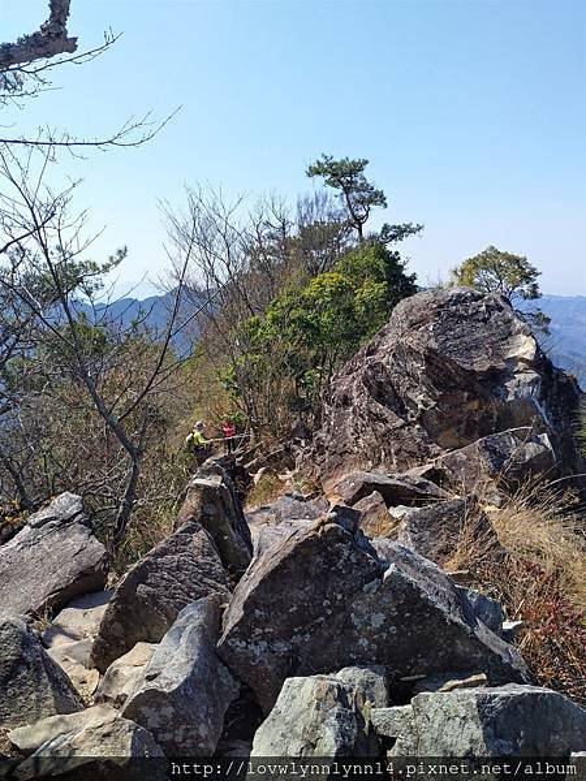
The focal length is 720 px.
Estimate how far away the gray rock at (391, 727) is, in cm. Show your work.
Opposite edges: (394, 706), (394, 756)
Physical span: about 17.8 cm
Span in the image = 756 - 706 = 50 px
Depth = focal length * physical span / span in the image = 720 * 17.8 / 50 = 256.3 cm
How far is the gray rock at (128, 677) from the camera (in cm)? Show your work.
Opposite edges: (143, 642), (103, 703)
Physical span: about 32.3 cm
Span in the image = sqrt((143 - 103)^2 + (703 - 642)^2) = 73 px
Depth = focal length * physical span / span in the image = 720 * 32.3 / 73 = 318.6 cm
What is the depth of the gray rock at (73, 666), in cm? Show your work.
Opposite edges: (49, 646), (91, 700)
Physical span: about 35.5 cm
Span in the image = sqrt((91 - 49)^2 + (700 - 646)^2) = 68 px
Depth = focal length * physical span / span in the image = 720 * 35.5 / 68 = 375.9 cm
